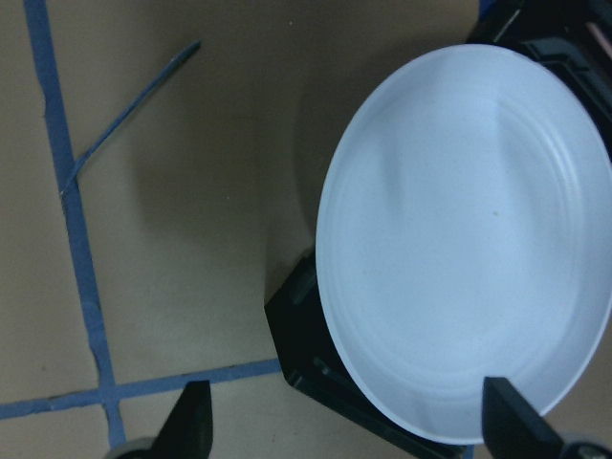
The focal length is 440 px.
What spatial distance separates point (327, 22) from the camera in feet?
0.782

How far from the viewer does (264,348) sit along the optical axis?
0.865ft

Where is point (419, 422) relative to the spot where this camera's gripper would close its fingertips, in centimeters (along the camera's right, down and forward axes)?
(4.5, 4.2, 7.1)

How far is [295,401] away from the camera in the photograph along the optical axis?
27.9 cm

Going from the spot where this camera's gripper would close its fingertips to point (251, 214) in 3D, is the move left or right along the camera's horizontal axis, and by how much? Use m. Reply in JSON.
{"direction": "left", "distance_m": 0.044}

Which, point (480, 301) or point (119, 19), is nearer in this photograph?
point (119, 19)

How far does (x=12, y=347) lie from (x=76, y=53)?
15.5cm

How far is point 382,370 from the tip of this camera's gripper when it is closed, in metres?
0.084

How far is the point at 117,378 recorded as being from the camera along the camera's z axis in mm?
247

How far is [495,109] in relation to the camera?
9.69 inches

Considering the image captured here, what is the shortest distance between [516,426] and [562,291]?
0.178m

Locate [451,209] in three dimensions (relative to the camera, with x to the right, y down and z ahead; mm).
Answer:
(82, -12, 255)

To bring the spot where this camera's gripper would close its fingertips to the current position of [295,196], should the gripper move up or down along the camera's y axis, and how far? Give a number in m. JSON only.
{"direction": "up", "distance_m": 0.077}

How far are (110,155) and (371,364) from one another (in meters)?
0.174

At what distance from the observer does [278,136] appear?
24.4 centimetres

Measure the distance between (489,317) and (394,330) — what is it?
64mm

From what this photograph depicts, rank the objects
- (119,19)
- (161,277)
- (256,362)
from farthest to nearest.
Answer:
(256,362), (161,277), (119,19)

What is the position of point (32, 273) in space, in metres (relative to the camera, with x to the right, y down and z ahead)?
(-0.143, 0.022, 0.228)

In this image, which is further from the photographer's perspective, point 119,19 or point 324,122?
point 324,122

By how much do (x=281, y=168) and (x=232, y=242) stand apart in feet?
0.162

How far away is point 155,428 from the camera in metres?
0.259

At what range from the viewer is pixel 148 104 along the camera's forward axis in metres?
0.226

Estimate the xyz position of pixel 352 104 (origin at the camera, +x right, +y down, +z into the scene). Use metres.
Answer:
(0.025, -0.072, 0.250)

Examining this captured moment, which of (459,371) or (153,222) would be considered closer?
(153,222)

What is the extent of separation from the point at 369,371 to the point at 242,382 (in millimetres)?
83

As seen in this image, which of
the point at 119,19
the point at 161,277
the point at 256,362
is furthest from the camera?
the point at 256,362

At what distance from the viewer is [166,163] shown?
233mm
